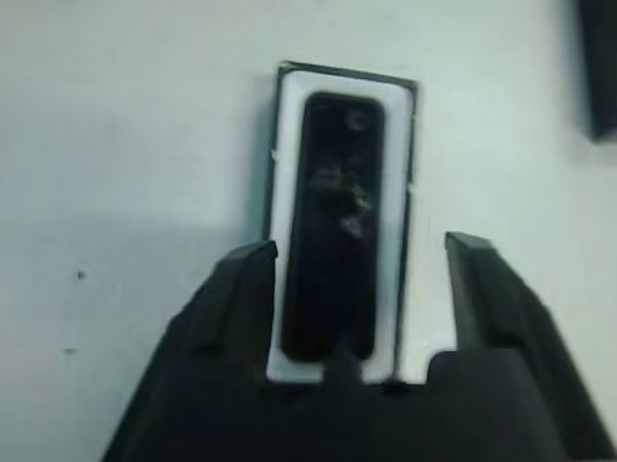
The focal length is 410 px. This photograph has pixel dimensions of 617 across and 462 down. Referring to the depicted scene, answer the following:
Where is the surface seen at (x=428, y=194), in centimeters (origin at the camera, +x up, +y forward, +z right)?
(1.5, 15.9, 4.8)

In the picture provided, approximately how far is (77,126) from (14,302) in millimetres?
63

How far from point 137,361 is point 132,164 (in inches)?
2.69

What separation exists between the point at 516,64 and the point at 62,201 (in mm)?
182

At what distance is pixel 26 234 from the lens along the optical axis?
0.482 feet

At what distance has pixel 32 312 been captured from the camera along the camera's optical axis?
0.14 m

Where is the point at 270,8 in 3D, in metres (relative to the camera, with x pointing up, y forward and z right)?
(0.084, 0.162, -0.014)

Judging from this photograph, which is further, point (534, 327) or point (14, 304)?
point (14, 304)

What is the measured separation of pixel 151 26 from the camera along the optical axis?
0.16m

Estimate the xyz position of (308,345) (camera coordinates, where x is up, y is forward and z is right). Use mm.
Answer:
(-36, 128, 0)

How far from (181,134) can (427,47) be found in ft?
0.34

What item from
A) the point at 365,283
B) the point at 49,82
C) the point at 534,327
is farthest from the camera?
the point at 49,82

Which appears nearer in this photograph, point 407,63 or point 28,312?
point 28,312

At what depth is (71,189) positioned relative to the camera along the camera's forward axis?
15.0cm

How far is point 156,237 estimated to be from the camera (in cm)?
14.9

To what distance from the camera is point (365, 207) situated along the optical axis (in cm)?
13.4

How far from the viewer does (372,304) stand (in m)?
0.13

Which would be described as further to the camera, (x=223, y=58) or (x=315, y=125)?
(x=223, y=58)

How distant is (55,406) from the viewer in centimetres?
14.0

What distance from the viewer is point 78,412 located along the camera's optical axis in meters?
0.14

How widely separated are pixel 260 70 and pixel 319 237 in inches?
2.78

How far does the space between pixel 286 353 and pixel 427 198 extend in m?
0.08

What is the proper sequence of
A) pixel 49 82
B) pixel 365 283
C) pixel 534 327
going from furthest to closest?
pixel 49 82, pixel 365 283, pixel 534 327
